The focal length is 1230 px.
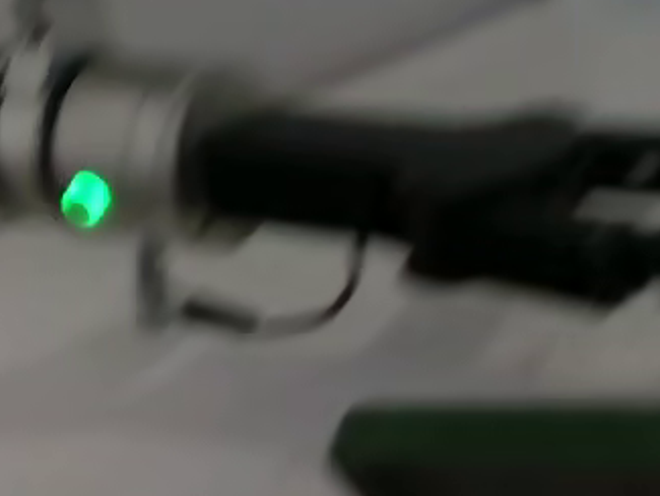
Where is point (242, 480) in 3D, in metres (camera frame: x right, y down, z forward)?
(-0.033, 0.089, 0.470)

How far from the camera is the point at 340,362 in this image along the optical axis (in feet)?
1.76

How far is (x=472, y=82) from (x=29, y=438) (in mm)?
404

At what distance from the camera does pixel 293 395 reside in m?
0.52

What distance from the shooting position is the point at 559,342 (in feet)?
1.61

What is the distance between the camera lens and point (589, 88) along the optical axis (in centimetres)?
74.5

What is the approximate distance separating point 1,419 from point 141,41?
295 millimetres

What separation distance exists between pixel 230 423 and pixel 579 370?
0.481 feet

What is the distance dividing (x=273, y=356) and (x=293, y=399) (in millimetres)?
45

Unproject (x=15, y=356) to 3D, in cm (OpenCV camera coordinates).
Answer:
(-16.8, 5.8, 65.1)

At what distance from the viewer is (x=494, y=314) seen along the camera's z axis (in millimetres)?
530

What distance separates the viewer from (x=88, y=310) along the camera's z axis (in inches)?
26.71

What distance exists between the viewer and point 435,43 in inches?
34.28

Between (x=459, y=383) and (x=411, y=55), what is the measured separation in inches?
16.69

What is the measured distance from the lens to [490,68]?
84.1 centimetres

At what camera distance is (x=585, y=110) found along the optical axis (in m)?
0.71

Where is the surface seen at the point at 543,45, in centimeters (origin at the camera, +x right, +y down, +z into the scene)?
(14.6, -13.8, 84.9)
